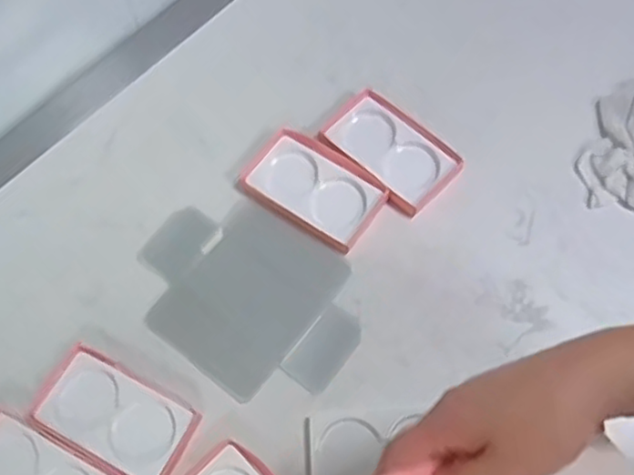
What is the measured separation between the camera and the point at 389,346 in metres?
0.672

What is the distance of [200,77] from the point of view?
0.776m

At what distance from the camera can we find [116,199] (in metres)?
0.739

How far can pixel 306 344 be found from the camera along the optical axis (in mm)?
682

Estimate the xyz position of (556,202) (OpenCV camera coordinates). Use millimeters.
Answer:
(259, -38, 737)

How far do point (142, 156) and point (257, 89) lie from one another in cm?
15.1

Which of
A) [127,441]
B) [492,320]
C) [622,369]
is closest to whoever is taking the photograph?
[622,369]

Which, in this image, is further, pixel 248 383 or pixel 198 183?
pixel 198 183

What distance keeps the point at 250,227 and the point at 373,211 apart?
0.134 meters

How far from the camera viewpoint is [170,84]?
77.6 centimetres

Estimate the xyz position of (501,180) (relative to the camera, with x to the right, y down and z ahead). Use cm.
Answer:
(20.4, -6.3, 75.3)

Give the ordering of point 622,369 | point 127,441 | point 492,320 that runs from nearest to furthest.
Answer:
1. point 622,369
2. point 127,441
3. point 492,320

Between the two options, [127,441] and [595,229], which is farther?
[595,229]

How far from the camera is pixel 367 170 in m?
0.740

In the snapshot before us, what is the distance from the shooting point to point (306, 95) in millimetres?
801

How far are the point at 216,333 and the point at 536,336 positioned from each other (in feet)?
1.063

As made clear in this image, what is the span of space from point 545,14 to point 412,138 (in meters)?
0.295

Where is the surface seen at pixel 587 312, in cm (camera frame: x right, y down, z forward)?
(27.8, 7.7, 69.6)

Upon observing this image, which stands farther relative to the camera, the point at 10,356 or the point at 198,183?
the point at 198,183

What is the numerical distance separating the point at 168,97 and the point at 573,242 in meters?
0.473

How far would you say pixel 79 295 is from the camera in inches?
27.73

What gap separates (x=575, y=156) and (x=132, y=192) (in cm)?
49.4

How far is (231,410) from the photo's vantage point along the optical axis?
0.658m
